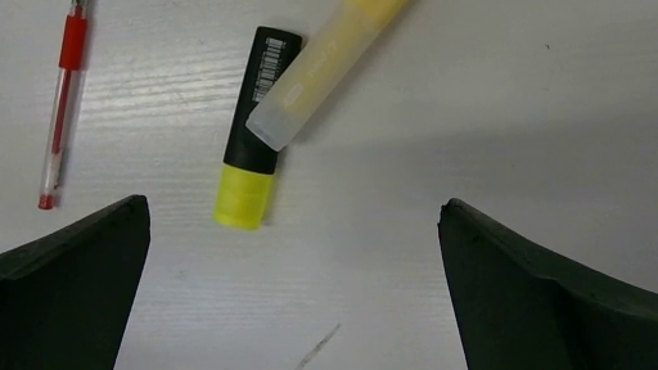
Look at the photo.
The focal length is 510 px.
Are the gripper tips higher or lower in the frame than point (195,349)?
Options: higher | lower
higher
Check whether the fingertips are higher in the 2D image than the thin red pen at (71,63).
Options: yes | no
no
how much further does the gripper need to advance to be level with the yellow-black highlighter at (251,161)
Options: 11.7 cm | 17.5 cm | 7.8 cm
7.8 cm
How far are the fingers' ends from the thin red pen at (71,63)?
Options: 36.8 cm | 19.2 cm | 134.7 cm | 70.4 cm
19.2 cm
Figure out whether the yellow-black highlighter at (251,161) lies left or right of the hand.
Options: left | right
left
